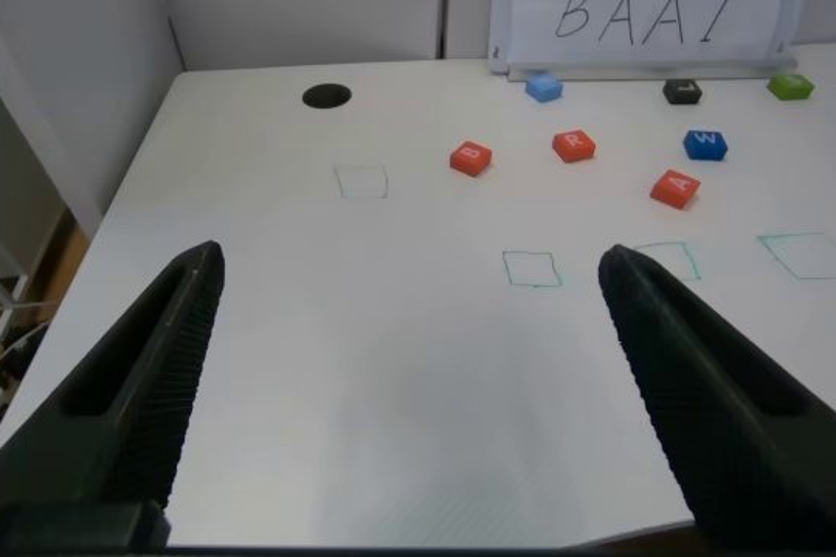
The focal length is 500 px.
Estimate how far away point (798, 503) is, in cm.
6.5
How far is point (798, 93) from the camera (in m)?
0.55
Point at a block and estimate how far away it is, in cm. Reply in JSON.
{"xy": [573, 145], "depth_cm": 48.9}
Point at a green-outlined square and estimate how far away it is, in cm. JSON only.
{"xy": [531, 272], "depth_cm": 40.3}
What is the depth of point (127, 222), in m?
0.46
